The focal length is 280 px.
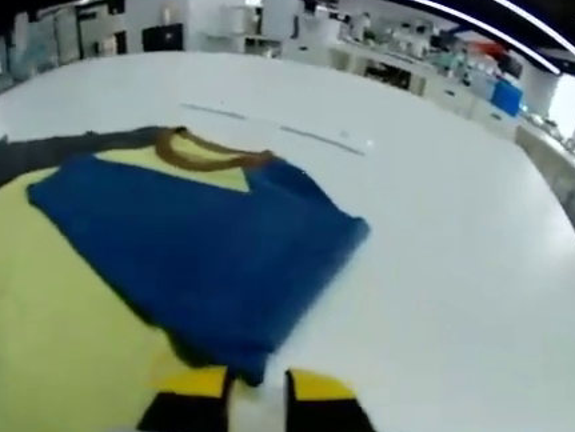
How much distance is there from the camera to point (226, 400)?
0.243 feet

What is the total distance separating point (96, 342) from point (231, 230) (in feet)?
0.374

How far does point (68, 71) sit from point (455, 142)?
4.639ft

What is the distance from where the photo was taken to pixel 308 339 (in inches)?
5.59

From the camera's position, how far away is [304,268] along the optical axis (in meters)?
0.169

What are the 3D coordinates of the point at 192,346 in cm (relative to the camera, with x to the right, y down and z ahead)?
(-4.4, 6.3, 11.9)

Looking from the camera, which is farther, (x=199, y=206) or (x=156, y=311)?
(x=199, y=206)

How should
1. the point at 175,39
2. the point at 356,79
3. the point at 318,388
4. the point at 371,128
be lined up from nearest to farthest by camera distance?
the point at 318,388 < the point at 371,128 < the point at 356,79 < the point at 175,39

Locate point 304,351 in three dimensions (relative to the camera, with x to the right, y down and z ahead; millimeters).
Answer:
(11, 71, 136)

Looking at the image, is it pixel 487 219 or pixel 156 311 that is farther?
pixel 487 219

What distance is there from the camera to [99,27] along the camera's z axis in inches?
132.79

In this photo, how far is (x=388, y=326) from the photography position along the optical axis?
0.151m

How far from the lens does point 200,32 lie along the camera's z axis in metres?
2.320

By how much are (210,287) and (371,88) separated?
70.0 centimetres

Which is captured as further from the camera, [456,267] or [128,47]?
[128,47]

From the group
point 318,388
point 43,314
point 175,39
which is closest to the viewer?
point 318,388

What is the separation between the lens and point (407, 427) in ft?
0.339

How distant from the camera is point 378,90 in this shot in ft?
2.228

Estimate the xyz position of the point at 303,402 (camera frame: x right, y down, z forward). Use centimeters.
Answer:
(0.7, 5.9, 7.6)

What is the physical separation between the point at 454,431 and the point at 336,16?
6.010m

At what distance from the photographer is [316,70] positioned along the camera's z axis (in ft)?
2.539

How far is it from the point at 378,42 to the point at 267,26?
11.413 ft

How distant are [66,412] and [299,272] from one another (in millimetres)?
151
